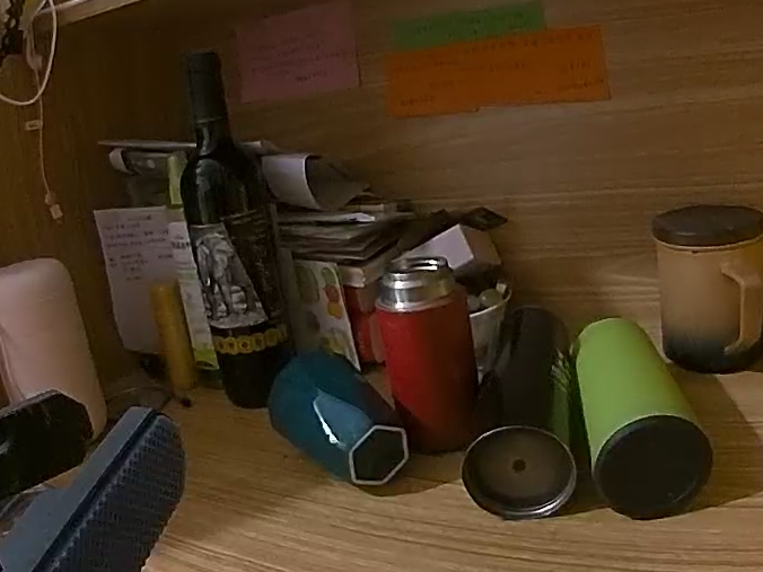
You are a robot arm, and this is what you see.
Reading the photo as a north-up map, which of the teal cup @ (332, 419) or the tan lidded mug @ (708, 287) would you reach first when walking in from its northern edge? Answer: The tan lidded mug
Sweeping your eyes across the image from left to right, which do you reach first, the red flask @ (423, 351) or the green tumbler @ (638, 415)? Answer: The red flask
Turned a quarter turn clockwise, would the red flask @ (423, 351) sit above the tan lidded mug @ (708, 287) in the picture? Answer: Yes
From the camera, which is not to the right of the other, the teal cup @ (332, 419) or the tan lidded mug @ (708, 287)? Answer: The teal cup
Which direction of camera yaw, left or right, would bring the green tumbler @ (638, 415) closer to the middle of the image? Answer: Right
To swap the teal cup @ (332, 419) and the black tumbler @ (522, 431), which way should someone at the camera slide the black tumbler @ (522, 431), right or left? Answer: Left
